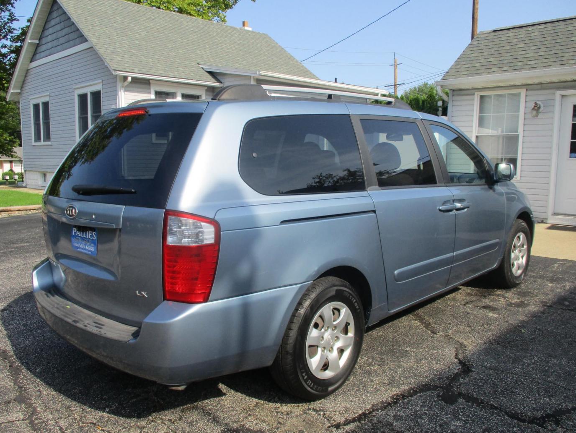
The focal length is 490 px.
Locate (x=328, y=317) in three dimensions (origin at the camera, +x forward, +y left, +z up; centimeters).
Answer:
(295, -25, -61)

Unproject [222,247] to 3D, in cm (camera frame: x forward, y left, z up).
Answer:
(243, 32, -16)

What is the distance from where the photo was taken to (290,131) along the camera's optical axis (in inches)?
118

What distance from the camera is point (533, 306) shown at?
4751mm

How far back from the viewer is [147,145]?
2837 mm

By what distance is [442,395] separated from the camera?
3.02 metres

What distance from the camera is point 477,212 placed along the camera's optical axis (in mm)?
4356

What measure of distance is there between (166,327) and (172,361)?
18 centimetres

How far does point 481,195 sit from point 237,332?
2.91 meters

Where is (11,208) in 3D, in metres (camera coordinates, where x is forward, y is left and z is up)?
(11.68, 6.62, 0.19)

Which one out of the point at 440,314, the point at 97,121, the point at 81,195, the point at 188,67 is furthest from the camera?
the point at 188,67

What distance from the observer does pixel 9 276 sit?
225 inches

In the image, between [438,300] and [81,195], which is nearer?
[81,195]

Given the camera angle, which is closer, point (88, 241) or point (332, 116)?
point (88, 241)

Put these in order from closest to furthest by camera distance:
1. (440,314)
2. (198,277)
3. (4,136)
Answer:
(198,277) → (440,314) → (4,136)

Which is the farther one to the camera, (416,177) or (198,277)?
(416,177)

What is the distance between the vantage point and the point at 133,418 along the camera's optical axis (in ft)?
9.02

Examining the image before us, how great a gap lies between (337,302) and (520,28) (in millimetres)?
9748

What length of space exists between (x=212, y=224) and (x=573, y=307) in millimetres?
3953

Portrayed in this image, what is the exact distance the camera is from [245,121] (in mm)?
2744

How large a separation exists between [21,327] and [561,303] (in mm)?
4994

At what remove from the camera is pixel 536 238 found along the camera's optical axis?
8094 mm

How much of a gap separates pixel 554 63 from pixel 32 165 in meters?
16.9
